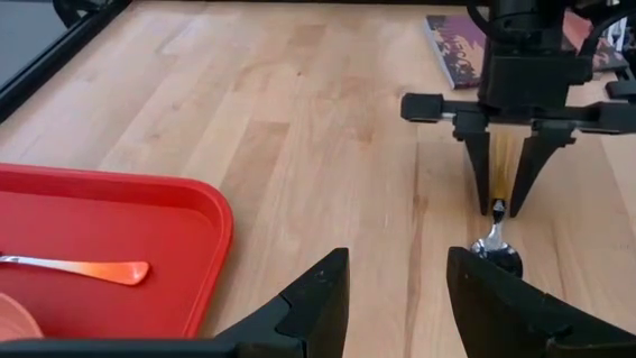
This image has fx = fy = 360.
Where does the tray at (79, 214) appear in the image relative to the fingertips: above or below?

above

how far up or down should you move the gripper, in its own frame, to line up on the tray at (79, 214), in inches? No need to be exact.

down: 3 inches

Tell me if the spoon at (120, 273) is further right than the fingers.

no

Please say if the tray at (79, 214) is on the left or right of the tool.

left

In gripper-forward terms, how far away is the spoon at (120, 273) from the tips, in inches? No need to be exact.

7 inches

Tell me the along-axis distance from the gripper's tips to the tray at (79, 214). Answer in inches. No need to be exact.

9 inches

